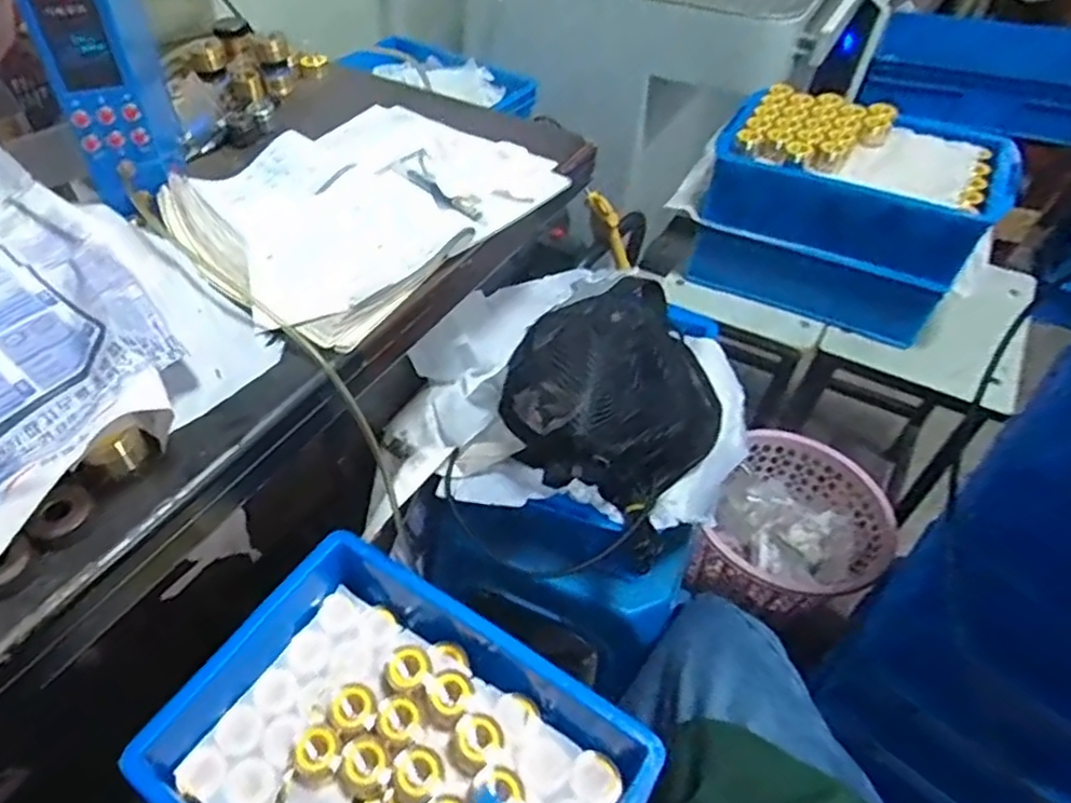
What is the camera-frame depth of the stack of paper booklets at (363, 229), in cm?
66.5
